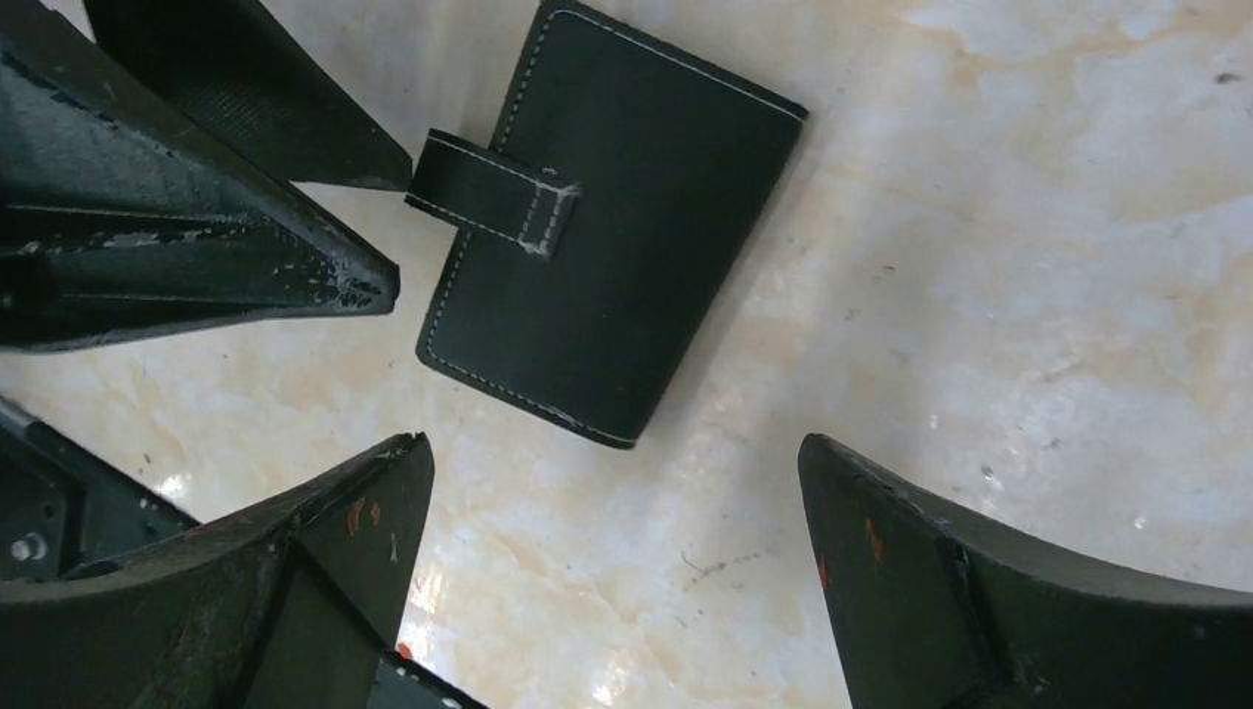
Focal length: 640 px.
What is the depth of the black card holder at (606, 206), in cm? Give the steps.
True size: about 10.6 cm
Edge pixels: (490, 395), (660, 41)
Apparent size = sqrt((660 - 490)^2 + (395 - 41)^2) = 393 px
Depth = focal length * true size / apparent size = 640 * 10.6 / 393 = 17.3 cm
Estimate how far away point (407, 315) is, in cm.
22.6
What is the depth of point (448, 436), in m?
0.23
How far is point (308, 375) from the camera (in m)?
0.25
